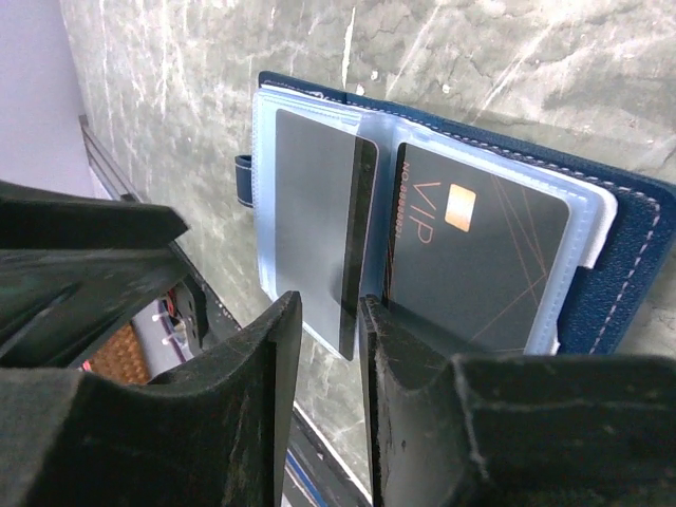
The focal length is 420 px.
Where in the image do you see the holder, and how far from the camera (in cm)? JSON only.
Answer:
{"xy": [634, 264], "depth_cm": 8.3}

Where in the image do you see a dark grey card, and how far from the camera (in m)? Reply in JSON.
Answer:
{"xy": [312, 201], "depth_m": 0.150}

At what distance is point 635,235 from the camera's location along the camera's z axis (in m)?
0.08

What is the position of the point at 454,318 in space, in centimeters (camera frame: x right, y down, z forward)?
(3.1, 1.9, 11.9)

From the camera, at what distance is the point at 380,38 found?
127mm

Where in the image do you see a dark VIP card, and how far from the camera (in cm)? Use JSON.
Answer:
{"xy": [475, 264], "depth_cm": 10.7}

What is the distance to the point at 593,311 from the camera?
0.09 meters

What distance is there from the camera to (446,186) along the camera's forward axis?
0.11 meters

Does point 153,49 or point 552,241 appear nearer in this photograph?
point 552,241

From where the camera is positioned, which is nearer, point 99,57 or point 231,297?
point 231,297

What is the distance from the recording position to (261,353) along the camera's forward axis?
0.09 meters

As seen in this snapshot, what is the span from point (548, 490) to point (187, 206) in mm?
327

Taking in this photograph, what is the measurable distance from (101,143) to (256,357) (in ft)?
1.76

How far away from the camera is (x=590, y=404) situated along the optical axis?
0.03 meters

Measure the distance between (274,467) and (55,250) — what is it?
0.11 m

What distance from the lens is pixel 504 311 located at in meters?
0.10

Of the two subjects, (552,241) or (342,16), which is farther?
(342,16)

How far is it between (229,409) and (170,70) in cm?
26.7

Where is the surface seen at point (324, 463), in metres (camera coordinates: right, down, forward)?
(-0.013, 0.132, 0.256)

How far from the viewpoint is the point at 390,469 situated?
65 millimetres
